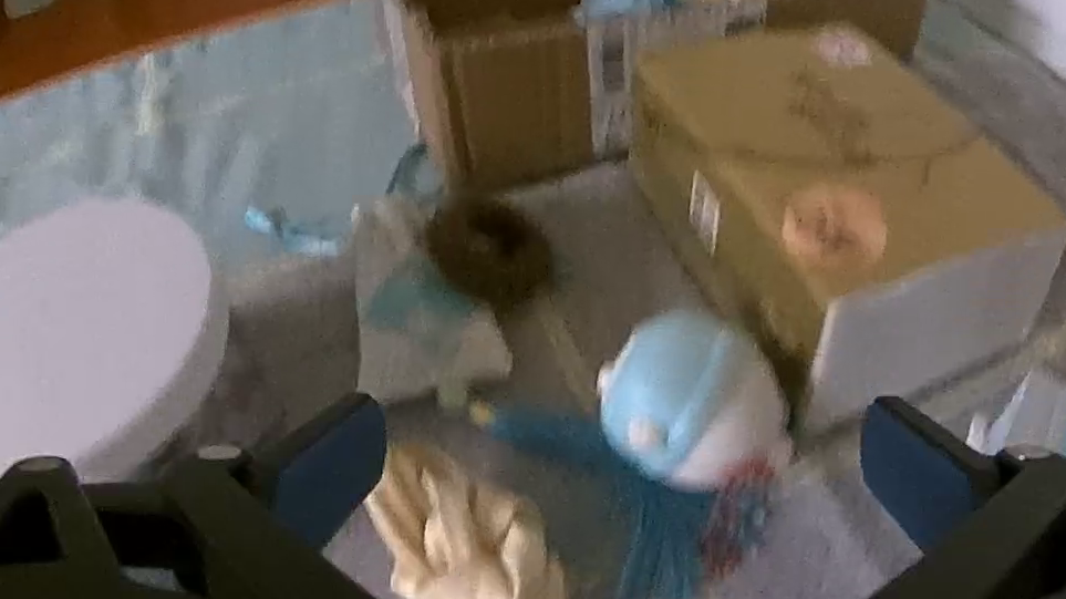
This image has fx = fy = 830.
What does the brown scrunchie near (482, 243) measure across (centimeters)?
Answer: 4.4 cm
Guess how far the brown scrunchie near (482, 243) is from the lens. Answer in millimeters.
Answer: 269 mm
